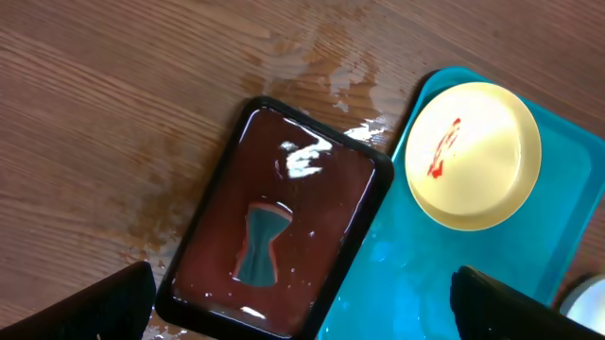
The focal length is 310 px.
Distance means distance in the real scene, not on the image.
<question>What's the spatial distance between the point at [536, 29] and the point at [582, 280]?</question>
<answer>37.1 centimeters</answer>
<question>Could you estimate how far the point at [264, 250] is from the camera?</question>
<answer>37.4 centimeters</answer>
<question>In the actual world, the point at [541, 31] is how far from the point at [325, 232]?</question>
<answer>39.2 centimeters</answer>
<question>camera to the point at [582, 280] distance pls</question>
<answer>45.3 centimeters</answer>
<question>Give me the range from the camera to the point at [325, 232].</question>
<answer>38.3 centimeters</answer>
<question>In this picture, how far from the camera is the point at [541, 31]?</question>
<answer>40.5 centimeters</answer>
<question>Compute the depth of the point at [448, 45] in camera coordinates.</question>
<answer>38.8 centimeters</answer>
